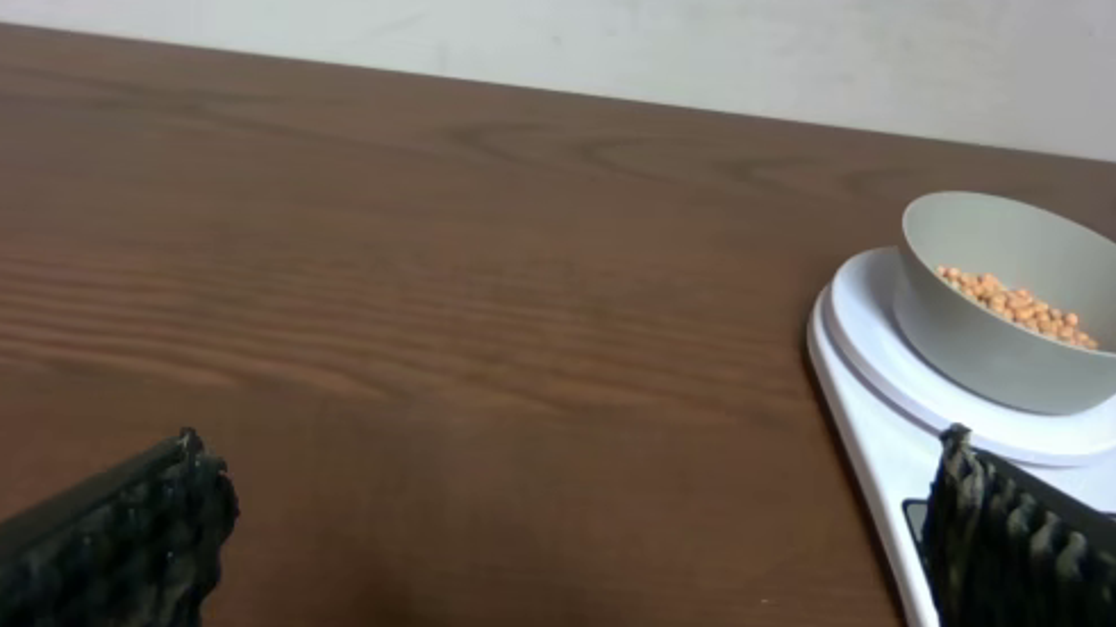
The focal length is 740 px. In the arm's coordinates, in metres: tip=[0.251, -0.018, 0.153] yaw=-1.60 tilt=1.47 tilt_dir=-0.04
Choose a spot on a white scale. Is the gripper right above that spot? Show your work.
White scale: at (1096, 453)
Where the gripper would land: below the picture
Offset right in the picture ≈ 0.231 m
Offset up in the picture ≈ 0.146 m
Picture right, in the arm's axes = (cos(yaw), sin(yaw)) = (cos(-1.60), sin(-1.60)) = (-0.029, -1.000)
Picture up, in the arm's axes = (-sin(yaw), cos(yaw)) = (1.000, -0.029)
Move = offset right × picture right + offset up × picture up = 0.231 × (-0.029, -1.000) + 0.146 × (1.000, -0.029) = (0.139, -0.235) m
New position = tip + move = (0.251, -0.018) + (0.139, -0.235) = (0.390, -0.253) m
Length of the move = √(0.139² + (-0.235)²) = 0.273 m
Lined up (within 0.02 m)? 0.273 ≥ 0.02, so no
